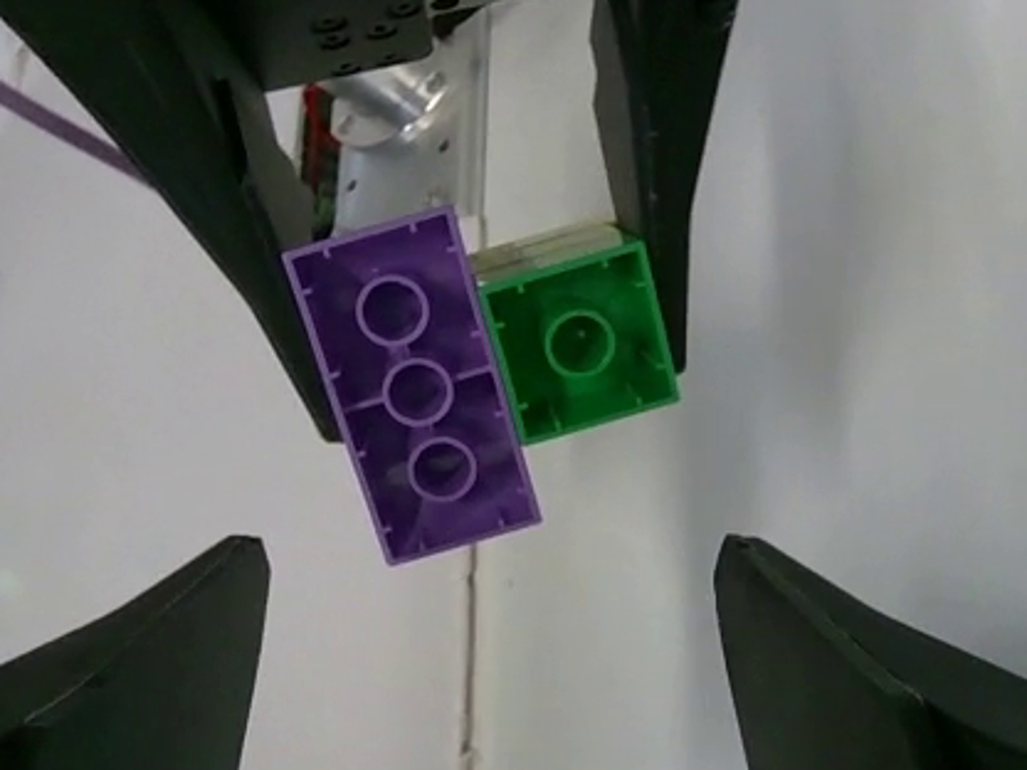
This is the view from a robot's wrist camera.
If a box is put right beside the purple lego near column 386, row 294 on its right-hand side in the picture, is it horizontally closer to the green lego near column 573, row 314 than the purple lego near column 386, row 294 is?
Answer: Yes.
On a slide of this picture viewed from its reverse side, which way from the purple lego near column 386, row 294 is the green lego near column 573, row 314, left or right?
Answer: Left.
